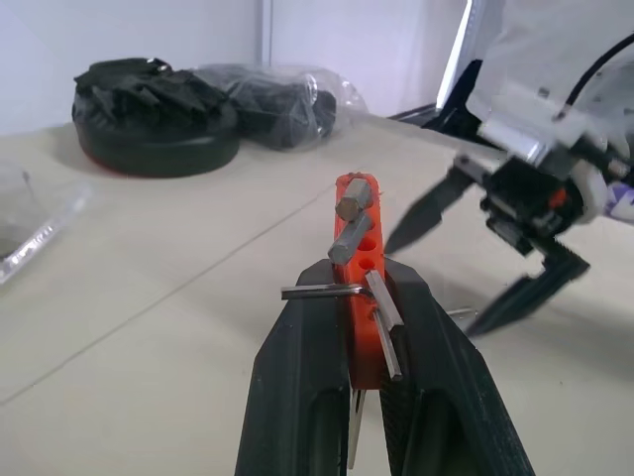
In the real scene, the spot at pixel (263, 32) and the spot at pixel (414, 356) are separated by 100 centimeters, point to point.
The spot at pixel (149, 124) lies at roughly 43 centimeters from the camera.
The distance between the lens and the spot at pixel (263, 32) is 92 centimeters.
